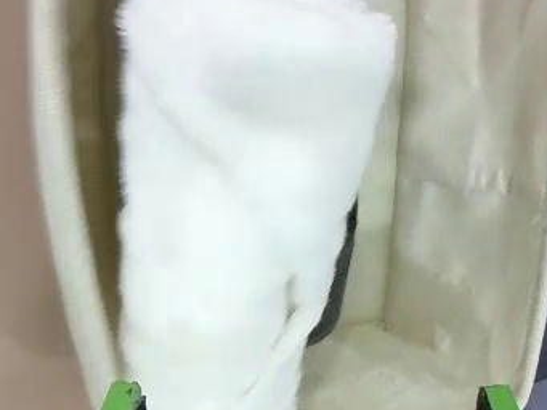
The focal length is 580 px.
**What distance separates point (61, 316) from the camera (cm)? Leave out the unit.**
31.6

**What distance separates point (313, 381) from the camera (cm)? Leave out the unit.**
34.6

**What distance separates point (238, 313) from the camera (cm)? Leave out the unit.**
18.8

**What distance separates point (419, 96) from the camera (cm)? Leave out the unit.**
33.7

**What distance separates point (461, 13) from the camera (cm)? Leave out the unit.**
29.9

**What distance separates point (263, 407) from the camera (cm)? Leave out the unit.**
21.5

